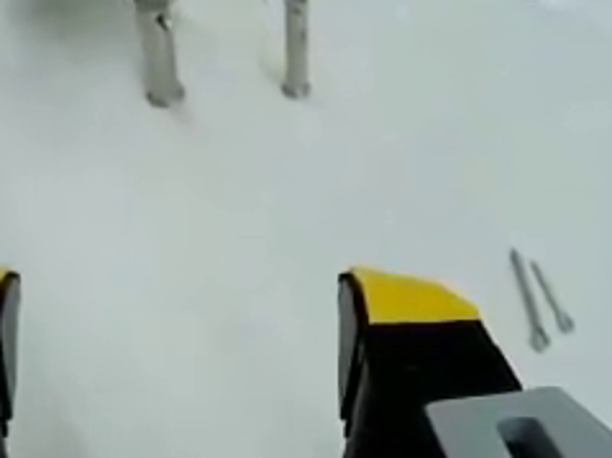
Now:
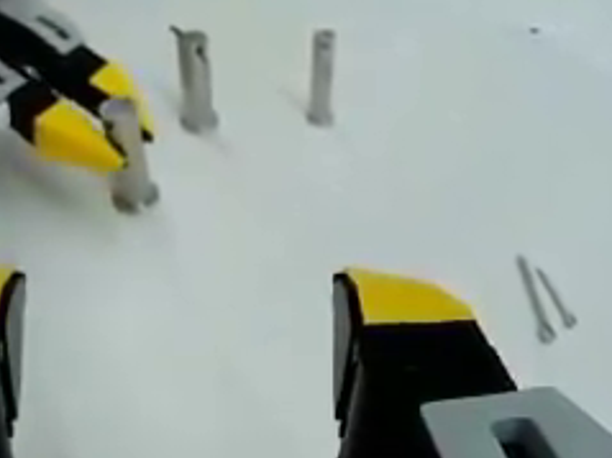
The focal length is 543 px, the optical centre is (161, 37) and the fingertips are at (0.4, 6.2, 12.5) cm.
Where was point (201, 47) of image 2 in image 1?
[161, 15]
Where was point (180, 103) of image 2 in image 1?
[145, 75]
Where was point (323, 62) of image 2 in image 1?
[297, 29]
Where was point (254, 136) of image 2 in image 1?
[229, 109]
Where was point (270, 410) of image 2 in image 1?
[265, 390]
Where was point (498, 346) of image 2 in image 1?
[502, 346]
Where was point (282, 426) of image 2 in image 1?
[281, 406]
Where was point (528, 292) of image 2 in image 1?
[522, 290]
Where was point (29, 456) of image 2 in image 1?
[23, 449]
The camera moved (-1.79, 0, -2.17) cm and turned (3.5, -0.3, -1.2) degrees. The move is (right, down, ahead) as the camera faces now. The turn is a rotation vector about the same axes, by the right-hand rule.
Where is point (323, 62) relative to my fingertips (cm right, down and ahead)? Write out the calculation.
In image 1: (297, 29)
Lens distortion: too large to triangulate
Depth by eye ~ 32.2 cm
Right of the camera ~ 10.0 cm
Down from the camera ~ 1.5 cm
From the fingertips = (right, down, depth) - fingertips = (10.0, 1.5, 32.2) - (0.4, 6.2, 12.5) = (9.6, -4.7, 19.7) cm
Would closing now pinch that exact spot? no
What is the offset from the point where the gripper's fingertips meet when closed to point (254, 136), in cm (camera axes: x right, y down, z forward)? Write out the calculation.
In image 1: (229, 109)
Lens distortion: too large to triangulate
Depth by eye ~ 34.0 cm
Right of the camera ~ 6.0 cm
Down from the camera ~ 6.4 cm
From the fingertips = (right, down, depth) - fingertips = (6.0, 6.4, 34.0) - (0.4, 6.2, 12.5) = (5.6, 0.2, 21.5) cm
Would closing now pinch that exact spot? no
